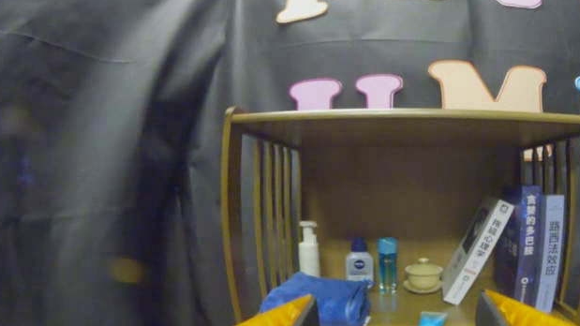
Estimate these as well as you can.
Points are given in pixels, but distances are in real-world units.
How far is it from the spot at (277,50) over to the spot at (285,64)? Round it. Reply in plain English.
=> Straight-line distance, the spot at (277,50) to the spot at (285,64): 3 inches.
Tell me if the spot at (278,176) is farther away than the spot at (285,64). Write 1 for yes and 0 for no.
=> 0
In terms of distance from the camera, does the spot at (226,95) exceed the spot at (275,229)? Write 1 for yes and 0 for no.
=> 1
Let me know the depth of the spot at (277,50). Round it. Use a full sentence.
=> The distance between the lens and the spot at (277,50) is 35 inches.
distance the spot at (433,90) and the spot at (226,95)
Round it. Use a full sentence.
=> distance from the spot at (433,90) to the spot at (226,95) is roughly 23 inches
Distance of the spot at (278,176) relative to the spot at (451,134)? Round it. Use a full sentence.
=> The distance of the spot at (451,134) from the spot at (278,176) is about 13 inches.
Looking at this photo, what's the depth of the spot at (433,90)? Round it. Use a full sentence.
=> The spot at (433,90) is at a depth of 28 inches.
